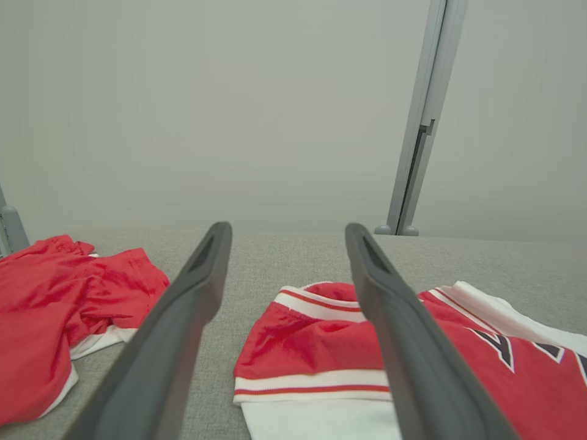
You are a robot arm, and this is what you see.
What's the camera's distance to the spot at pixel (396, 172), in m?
0.687 m
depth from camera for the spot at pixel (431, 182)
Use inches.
27.4 in
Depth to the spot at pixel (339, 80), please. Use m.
0.602 m
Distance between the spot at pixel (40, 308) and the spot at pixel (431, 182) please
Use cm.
72.2 cm
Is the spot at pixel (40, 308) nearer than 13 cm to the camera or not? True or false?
false
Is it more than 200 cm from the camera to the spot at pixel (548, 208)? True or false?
false
